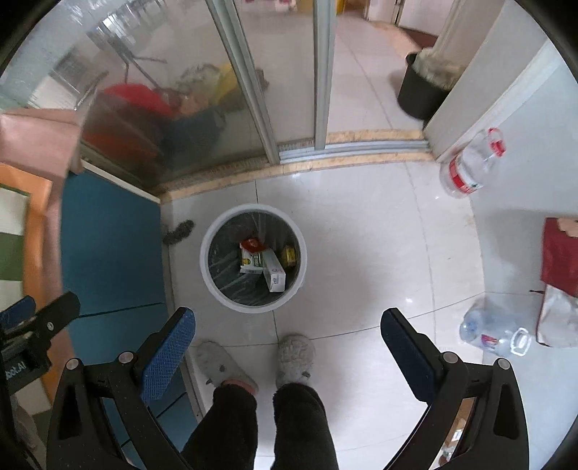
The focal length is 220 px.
Please tell me the depth of the surface at (195,355) as seen from the camera. In inches, please.
28.5 in, roughly.
How far is the surface at (187,103) from the surface at (246,145) (inches)?
~10.7 in
Camera distance of the surface at (187,103) (inches)?
Close to 16.3 in.
